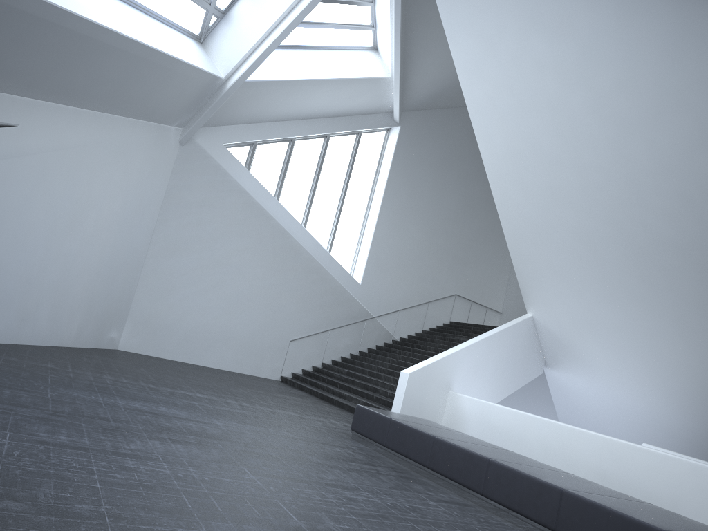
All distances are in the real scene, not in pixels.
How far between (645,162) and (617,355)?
244 inches

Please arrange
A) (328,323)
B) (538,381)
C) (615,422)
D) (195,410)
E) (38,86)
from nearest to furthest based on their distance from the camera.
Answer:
(195,410), (38,86), (615,422), (328,323), (538,381)

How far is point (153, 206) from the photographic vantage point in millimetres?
15649

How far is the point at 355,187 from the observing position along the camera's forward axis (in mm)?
21434

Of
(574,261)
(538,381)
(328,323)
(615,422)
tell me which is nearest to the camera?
(574,261)

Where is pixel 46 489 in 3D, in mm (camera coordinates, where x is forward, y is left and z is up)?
(4100, 2055, -1496)

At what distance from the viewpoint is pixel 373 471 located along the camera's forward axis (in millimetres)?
7789

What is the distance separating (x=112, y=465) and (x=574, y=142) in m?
9.82

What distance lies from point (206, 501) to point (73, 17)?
25.4 feet

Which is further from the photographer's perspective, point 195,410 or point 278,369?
point 278,369

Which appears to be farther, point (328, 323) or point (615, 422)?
point (328, 323)

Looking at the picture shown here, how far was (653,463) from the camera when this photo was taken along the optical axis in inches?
375

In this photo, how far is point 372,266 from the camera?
21381mm

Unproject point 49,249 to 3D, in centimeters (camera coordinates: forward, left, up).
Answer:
(1170, 581, 30)

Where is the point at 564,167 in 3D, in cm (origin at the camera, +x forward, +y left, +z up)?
(1231, -423, 196)

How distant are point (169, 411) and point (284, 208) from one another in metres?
11.0

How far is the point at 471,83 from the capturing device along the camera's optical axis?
44.1ft

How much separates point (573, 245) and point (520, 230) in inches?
73.8

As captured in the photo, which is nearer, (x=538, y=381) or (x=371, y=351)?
(x=371, y=351)

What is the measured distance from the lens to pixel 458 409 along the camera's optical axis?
1396cm

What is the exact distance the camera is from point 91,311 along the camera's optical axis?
1382 cm

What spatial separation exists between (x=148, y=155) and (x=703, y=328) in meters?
12.5

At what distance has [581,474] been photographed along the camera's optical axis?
34.8ft
